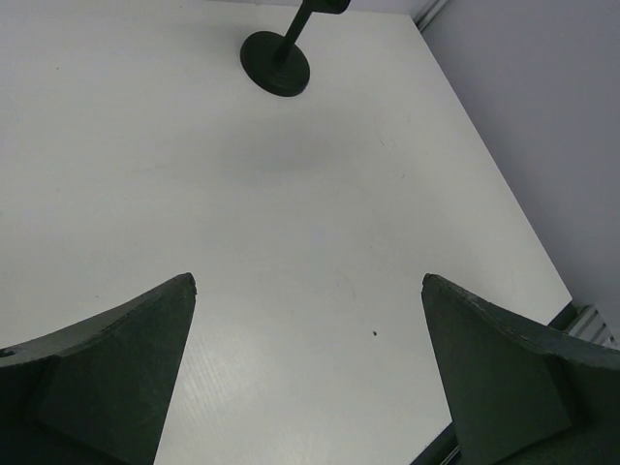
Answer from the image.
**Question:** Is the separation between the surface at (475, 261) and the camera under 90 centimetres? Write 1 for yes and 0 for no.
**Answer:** 1

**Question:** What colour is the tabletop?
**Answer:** White or light grey

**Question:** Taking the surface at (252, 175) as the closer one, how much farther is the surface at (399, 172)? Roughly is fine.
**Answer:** About 14 centimetres

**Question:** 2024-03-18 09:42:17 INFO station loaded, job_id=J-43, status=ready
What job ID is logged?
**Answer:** The logged job ID is J-43.

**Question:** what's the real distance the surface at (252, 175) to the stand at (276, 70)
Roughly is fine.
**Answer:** About 18 centimetres

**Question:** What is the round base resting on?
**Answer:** The table

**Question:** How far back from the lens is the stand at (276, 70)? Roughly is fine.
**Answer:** About 56 centimetres

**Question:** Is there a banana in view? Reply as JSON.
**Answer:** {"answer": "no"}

